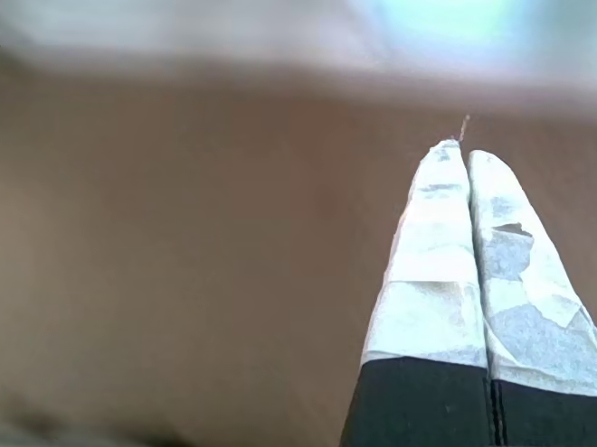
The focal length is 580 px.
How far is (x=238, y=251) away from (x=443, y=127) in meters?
0.32

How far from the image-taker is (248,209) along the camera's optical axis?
808mm

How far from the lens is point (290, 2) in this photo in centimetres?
81.5

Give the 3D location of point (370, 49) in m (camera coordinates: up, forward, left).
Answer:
(0.233, 0.761, -0.096)

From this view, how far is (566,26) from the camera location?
1.957 feet

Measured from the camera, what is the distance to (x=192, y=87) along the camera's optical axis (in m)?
0.90

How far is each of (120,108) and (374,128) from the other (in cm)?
38.1

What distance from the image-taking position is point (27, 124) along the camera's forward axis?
94.2 centimetres

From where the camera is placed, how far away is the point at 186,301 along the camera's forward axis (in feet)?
2.58

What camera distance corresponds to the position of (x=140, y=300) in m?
0.80

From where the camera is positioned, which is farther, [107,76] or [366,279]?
[107,76]

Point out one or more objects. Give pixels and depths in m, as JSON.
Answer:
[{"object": "floor", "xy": [99, 250], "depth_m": 0.843}]

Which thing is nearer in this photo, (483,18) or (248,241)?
(483,18)

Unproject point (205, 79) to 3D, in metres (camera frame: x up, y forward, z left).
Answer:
(0.215, 0.893, 0.133)

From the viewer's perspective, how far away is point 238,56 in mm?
825

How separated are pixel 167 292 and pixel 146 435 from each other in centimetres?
17.3

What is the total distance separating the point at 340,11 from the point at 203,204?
32.4 centimetres
